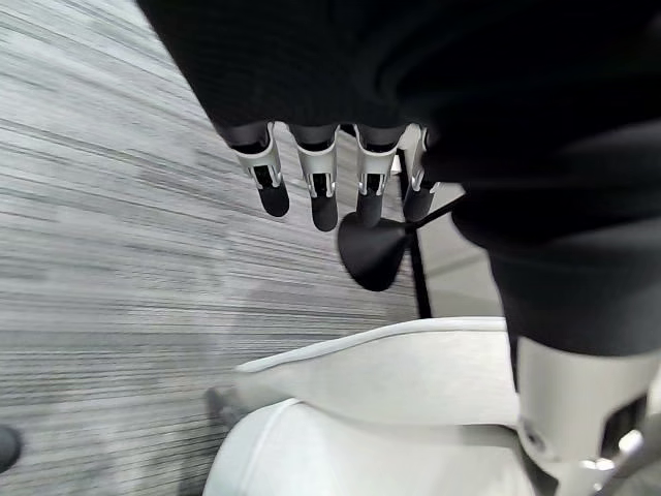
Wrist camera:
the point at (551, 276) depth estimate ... 6 cm
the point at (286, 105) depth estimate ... 7 cm
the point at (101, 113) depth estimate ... 65 cm
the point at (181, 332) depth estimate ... 63 cm
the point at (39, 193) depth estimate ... 56 cm
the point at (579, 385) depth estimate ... 8 cm
